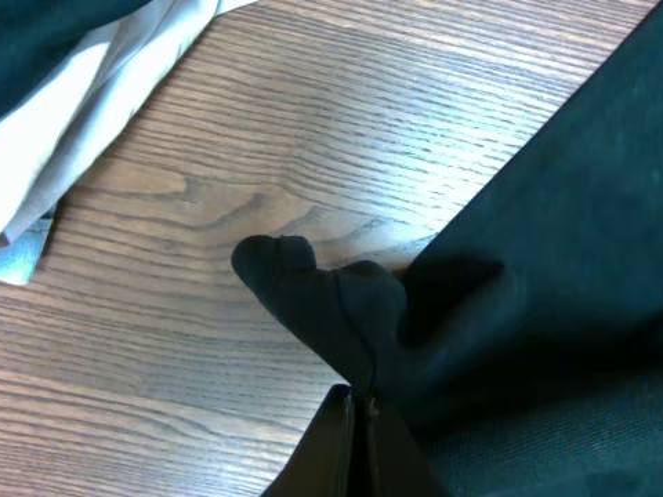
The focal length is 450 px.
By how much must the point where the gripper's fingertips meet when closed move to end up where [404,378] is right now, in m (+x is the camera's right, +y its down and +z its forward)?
(0.033, 0.035, 0.141)

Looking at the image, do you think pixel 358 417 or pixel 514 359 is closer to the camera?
pixel 358 417

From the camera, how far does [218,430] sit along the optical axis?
0.821 ft

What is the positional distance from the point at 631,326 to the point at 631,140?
100 mm

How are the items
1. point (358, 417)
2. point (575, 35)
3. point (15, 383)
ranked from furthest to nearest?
point (15, 383) → point (575, 35) → point (358, 417)

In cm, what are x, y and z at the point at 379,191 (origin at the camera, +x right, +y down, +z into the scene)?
(2.5, -3.0, 23.2)

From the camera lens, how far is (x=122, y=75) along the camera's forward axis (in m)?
0.191

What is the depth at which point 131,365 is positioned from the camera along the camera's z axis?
0.809 feet

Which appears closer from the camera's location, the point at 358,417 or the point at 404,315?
the point at 358,417

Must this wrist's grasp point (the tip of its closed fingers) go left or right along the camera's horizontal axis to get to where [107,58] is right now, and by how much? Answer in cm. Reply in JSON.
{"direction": "left", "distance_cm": 8.9}

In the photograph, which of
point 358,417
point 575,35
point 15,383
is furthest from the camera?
point 15,383

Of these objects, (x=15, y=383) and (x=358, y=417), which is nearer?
(x=358, y=417)

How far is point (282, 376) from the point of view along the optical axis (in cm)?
24.5

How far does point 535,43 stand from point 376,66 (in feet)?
0.269

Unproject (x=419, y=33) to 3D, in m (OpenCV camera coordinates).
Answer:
(0.044, -0.107, 0.221)

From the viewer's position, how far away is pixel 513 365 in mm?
238

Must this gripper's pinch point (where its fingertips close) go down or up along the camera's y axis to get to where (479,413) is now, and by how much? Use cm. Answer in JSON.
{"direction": "down", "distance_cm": 5.4}

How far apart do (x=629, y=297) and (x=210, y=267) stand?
22.5 cm

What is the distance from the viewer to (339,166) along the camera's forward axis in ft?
0.757

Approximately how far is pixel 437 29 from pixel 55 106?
0.171 metres

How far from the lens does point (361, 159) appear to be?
0.230 m

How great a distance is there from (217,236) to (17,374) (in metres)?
0.132

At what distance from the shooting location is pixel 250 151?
0.758ft

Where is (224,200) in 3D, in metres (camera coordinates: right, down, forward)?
(-0.054, -0.024, 0.234)

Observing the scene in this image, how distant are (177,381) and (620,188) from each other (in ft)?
0.846

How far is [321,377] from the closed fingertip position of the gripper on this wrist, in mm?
154

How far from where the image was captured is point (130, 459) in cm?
25.3
